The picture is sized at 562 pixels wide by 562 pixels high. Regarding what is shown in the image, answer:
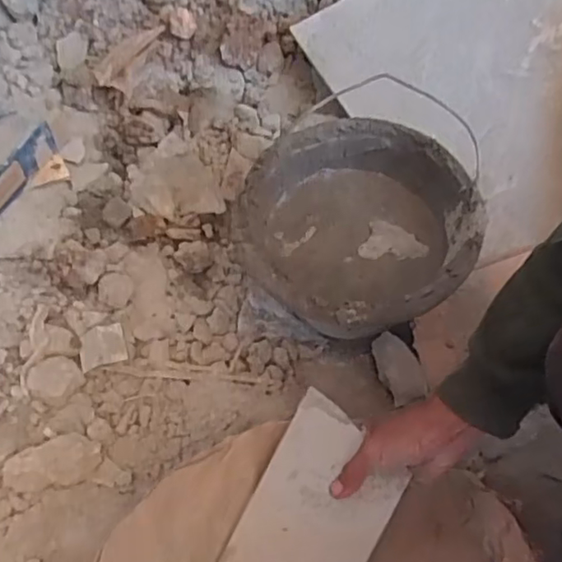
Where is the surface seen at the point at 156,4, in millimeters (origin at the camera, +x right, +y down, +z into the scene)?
(-176, -394, 903)

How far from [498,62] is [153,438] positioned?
650 millimetres

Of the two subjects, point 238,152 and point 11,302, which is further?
point 238,152

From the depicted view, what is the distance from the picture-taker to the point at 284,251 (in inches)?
26.37

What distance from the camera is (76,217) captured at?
2.531ft

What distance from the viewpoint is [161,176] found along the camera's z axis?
0.81 metres

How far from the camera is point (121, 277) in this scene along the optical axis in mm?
719

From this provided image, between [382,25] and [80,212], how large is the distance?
0.47 m

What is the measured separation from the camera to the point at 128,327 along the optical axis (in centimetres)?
71.0

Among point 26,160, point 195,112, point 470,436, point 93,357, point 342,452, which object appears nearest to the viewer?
point 470,436

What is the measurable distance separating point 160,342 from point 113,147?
29.5 centimetres

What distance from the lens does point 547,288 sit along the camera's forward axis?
16.98 inches

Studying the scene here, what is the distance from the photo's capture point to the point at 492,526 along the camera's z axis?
0.53m

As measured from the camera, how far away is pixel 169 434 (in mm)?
652

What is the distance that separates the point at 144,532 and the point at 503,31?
757 mm

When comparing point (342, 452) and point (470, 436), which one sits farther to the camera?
point (342, 452)

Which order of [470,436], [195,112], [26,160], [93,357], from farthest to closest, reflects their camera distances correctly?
1. [195,112]
2. [26,160]
3. [93,357]
4. [470,436]

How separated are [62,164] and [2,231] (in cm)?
11.9

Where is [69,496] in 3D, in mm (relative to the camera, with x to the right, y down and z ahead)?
(-216, 223, 612)

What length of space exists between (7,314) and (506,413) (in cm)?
56.6

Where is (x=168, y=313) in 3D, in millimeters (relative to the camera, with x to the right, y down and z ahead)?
(-134, 41, 726)

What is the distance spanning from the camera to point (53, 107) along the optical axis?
86.7 cm

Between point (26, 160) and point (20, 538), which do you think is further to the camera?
point (26, 160)
